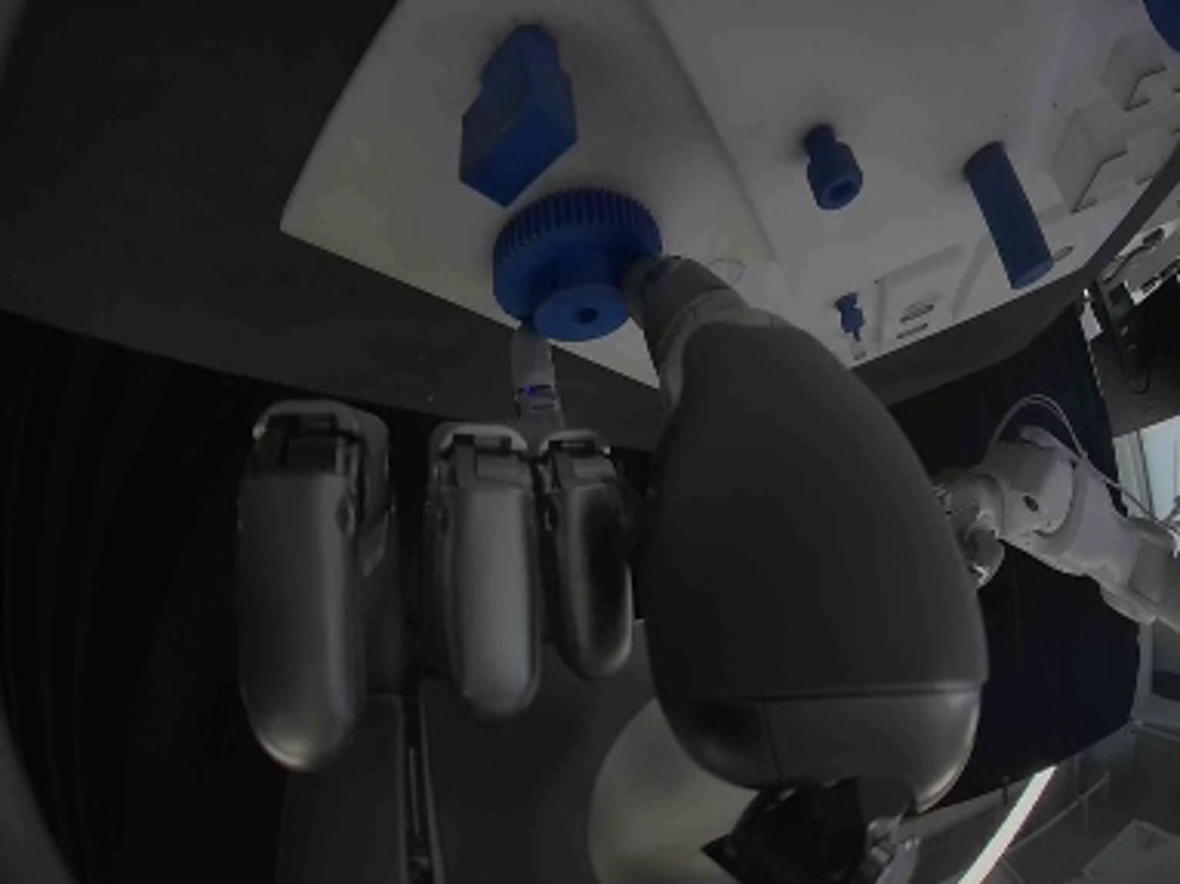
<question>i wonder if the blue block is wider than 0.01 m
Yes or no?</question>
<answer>yes</answer>
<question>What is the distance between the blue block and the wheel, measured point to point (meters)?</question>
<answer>0.059 m</answer>
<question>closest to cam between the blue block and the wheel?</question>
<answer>the blue block</answer>
